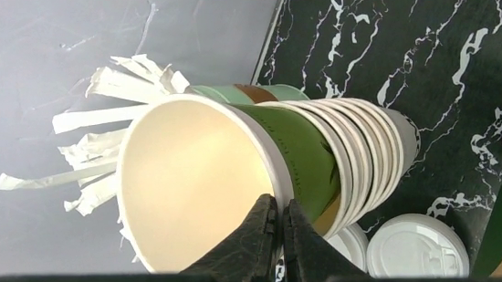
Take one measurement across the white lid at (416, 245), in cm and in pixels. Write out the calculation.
Actual size ≈ 8.7 cm
Edges: (369, 245), (464, 245)
Size in the image = 464 - 369 = 95 px
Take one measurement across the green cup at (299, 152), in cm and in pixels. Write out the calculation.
Actual size ≈ 5.2 cm
Edges: (268, 107), (332, 201)
Size in the image = √((332 - 268)² + (201 - 107)²) = 114 px
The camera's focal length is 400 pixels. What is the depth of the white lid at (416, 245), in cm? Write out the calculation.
Depth = focal length · actual size / size in the image = 400 · 8.7 / 95 = 36.6 cm
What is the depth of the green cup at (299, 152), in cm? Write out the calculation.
Depth = focal length · actual size / size in the image = 400 · 5.2 / 114 = 18.2 cm
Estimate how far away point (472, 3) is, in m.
0.342
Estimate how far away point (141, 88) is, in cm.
31.6
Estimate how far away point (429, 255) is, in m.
0.368
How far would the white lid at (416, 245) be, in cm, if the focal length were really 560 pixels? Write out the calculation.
Depth = focal length · actual size / size in the image = 560 · 8.7 / 95 = 51.3 cm
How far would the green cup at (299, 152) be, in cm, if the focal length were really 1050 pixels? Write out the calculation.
Depth = focal length · actual size / size in the image = 1050 · 5.2 / 114 = 47.9 cm
